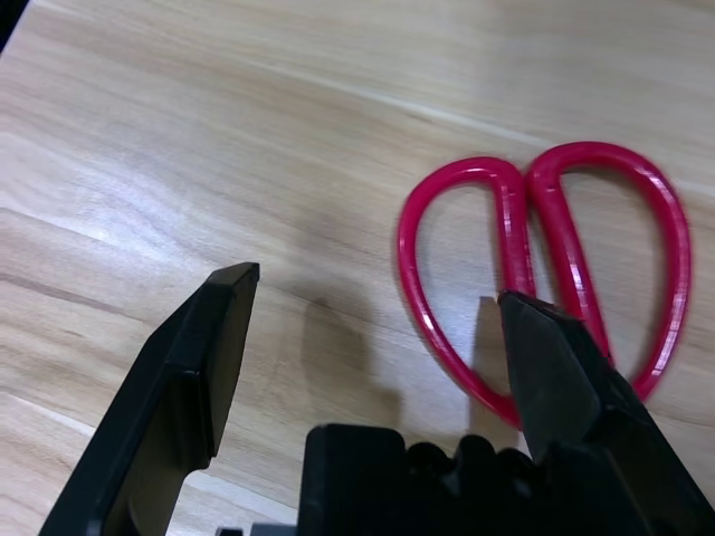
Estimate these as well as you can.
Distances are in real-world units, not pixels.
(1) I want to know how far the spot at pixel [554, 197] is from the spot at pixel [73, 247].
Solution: 169mm
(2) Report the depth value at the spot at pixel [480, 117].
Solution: 155mm
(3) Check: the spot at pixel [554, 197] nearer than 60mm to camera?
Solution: Nope
